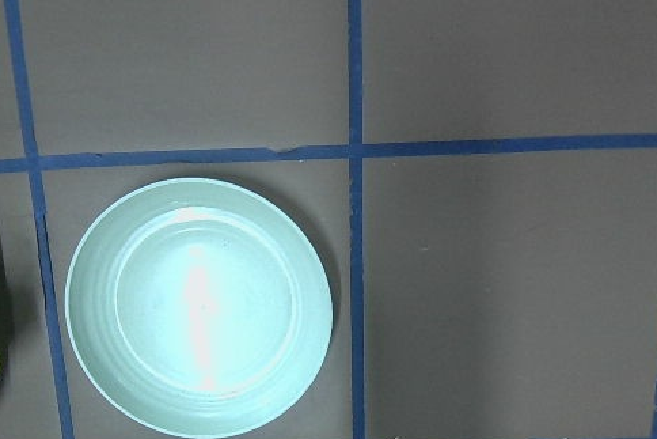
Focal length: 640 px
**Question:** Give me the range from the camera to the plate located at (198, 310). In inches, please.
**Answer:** 19.1

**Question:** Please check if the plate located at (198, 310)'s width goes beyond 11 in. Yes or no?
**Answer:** no

